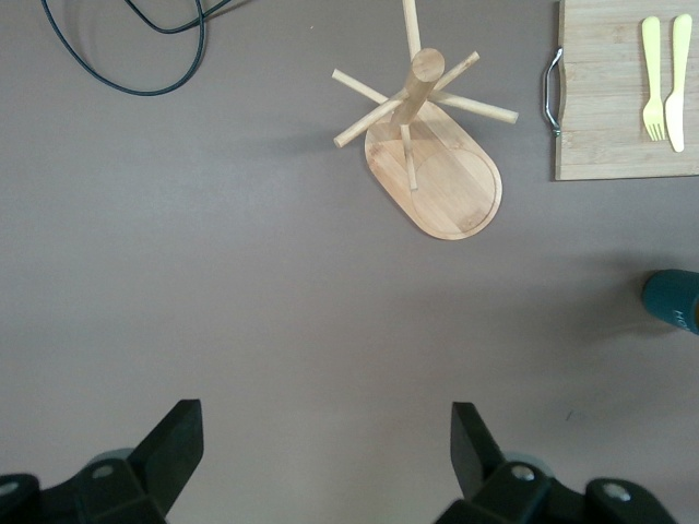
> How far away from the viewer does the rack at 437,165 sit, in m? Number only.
0.594
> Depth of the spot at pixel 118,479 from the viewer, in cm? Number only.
10.2
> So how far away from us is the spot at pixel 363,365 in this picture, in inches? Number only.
25.4
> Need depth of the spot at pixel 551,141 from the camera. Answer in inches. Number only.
23.4
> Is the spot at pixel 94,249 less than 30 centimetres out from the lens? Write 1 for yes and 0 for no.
0
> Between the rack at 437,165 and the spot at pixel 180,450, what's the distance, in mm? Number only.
531
